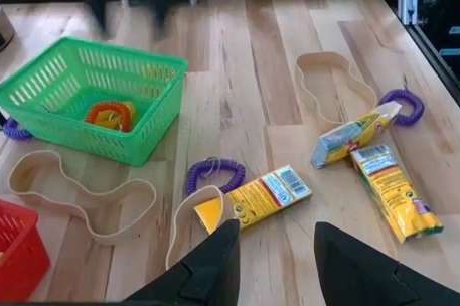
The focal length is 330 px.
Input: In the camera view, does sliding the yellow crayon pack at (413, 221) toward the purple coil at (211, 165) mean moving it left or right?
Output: Left
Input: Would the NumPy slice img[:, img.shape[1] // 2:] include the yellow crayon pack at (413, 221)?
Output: Yes
